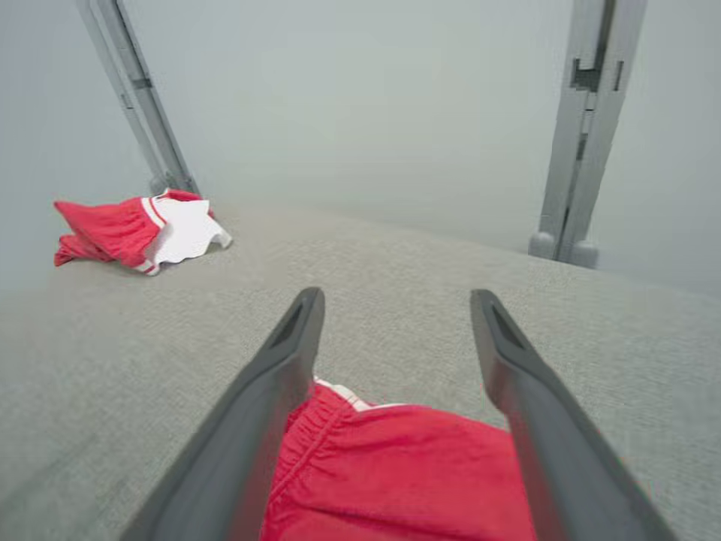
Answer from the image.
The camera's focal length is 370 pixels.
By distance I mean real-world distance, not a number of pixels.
Operator: Give me the direct distance from the spot at pixel (514, 513) to the spot at pixel (692, 391). Roughly is fine. Don't use digits.
Robot: One hundred fifty-four millimetres.
Operator: Which is the more distant of the spot at pixel (136, 25) and the spot at pixel (184, 303)?
Robot: The spot at pixel (136, 25).
Operator: Tell me the distance between the camera and the spot at pixel (514, 513). Roughly is fine. Don't use digits.
Robot: One hundred fifty millimetres.
Operator: What's the camera depth reading for the spot at pixel (127, 461)? Roughly is fine. Don't use digits.
Robot: Two hundred thirty-four millimetres.
Operator: If I'm looking through this camera, how far away is the spot at pixel (297, 160)? Roughly is fine. Don't use digits.
Robot: Eight hundred fifty-four millimetres.
Operator: How far does the camera sit from the spot at pixel (692, 391)? Roughly is fine. Don't use digits.
Robot: Two hundred ten millimetres.
Operator: Estimate the distance between the camera and the spot at pixel (260, 479). Roughly is fine. Don't use digits.
Robot: Sixty-eight millimetres.
Operator: Distance of the spot at pixel (297, 160) relative to the spot at pixel (127, 461)? Roughly is fine. Don't use digits.
Robot: Seven hundred twenty-two millimetres.
